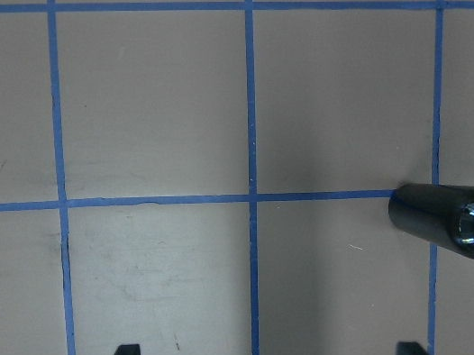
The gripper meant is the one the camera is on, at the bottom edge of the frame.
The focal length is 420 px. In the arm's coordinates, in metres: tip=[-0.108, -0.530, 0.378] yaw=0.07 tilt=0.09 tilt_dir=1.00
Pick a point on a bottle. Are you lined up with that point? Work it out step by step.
Bottle: at (471, 222)
Spot straight below the gripper: (229, 235)
Gap right in the picture ≈ 0.221 m
Gap up in the picture ≈ 0.026 m
Picture right, in the arm's axes = (cos(yaw), sin(yaw)) = (cos(0.07), sin(0.07)) = (0.998, 0.070)
Picture up, in the arm's axes = (-sin(yaw), cos(yaw)) = (-0.070, 0.998)
Move = gap right * picture right + gap up * picture up = 0.221 * (0.998, 0.070) + 0.026 * (-0.070, 0.998) = (0.219, 0.041) m
New position = tip + move = (-0.108, -0.530) + (0.219, 0.041) = (0.111, -0.489) m
Distance to move = sqrt(0.219^2 + 0.041^2) = 0.223 m
Lined up (within 0.02 m)? 0.223 >= 0.02, so no
